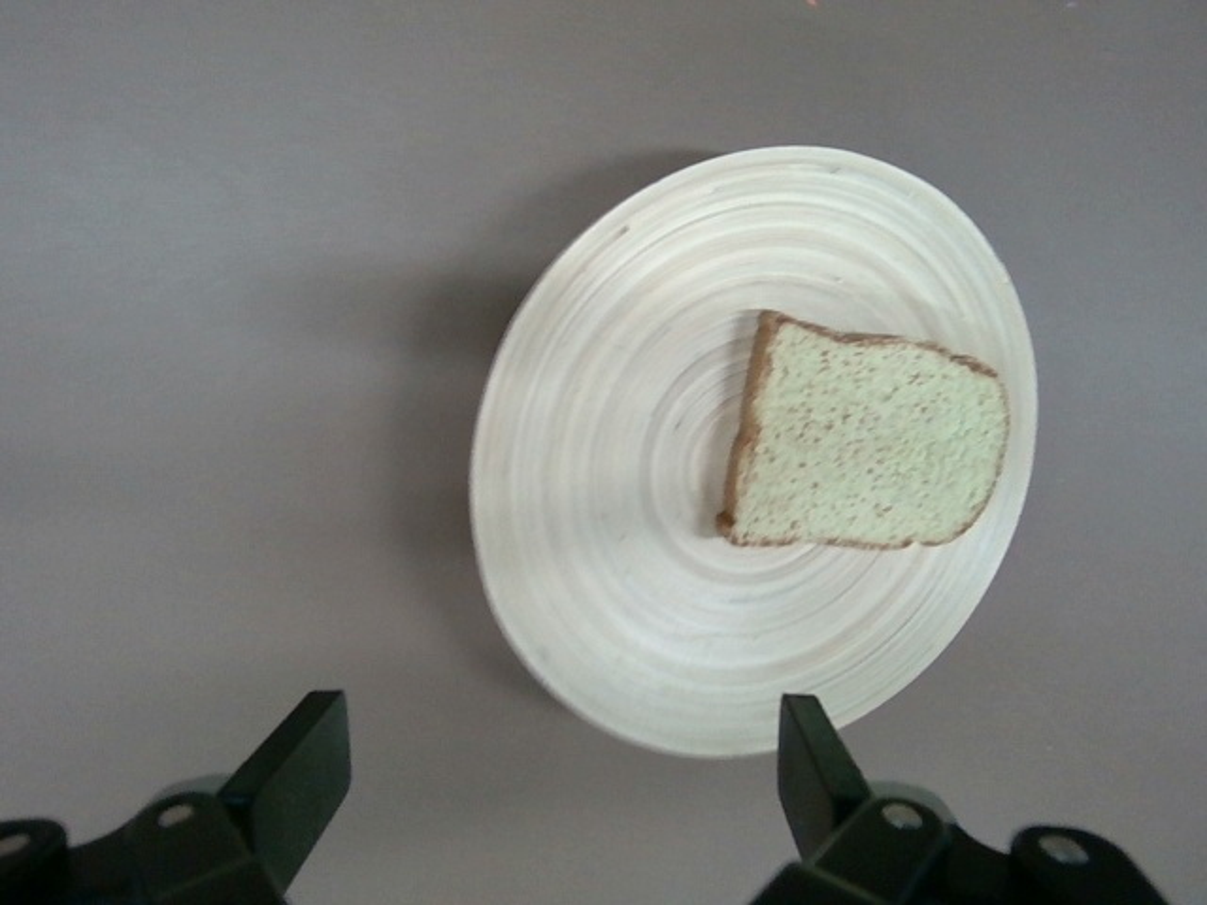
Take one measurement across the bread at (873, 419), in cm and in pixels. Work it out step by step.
Actual size: about 10.9 cm
Edges: (849, 545), (890, 336)
Size in the image = sqrt((890 - 849)^2 + (545 - 336)^2) = 213 px
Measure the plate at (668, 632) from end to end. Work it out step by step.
Actual size: about 29.8 cm
Edges: (753, 151), (753, 751)
Size in the image = 751 - 151 = 600 px
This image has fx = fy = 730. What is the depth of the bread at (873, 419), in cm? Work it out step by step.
Distance from the camera = focal length * actual size / size in the image = 730 * 10.9 / 213 = 37.4 cm
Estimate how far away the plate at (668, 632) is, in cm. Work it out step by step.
Distance from the camera = focal length * actual size / size in the image = 730 * 29.8 / 600 = 36.3 cm
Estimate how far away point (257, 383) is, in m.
0.310
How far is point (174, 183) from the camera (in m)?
0.285
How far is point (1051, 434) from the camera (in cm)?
45.6
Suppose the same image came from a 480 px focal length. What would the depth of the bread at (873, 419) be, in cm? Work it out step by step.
Distance from the camera = focal length * actual size / size in the image = 480 * 10.9 / 213 = 24.6 cm
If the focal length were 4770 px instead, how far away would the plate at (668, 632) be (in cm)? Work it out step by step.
Distance from the camera = focal length * actual size / size in the image = 4770 * 29.8 / 600 = 236.9 cm
